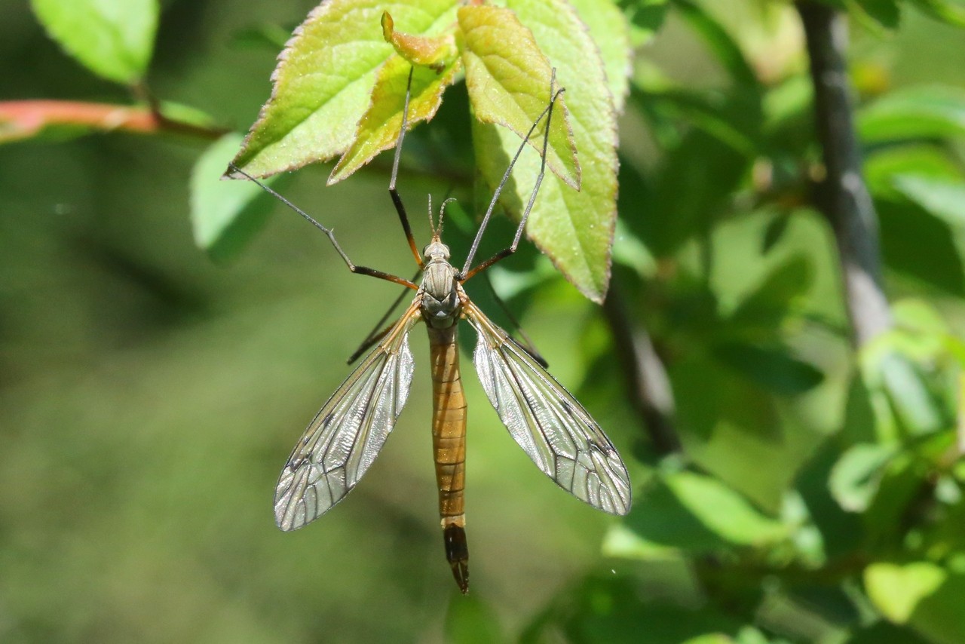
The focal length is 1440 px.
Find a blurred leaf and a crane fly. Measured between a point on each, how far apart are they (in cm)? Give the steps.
Blurred leaf: at (699, 516), depth ~ 13.2 cm
Crane fly: at (499, 379), depth ~ 14.6 cm
Offset in the image plane ~ 2.2 cm
Depth offset = 14.6 - 13.2 = 1.4 cm
Straight-line distance = sqrt(offset in the image plane**2 + depth offset**2) = sqrt(2.2**2 + 1.4**2) = 2.6 cm
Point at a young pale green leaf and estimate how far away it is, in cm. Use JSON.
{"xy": [392, 109], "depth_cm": 11.4}
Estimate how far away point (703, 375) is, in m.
0.160
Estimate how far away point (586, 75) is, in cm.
11.0
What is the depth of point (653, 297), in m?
0.163
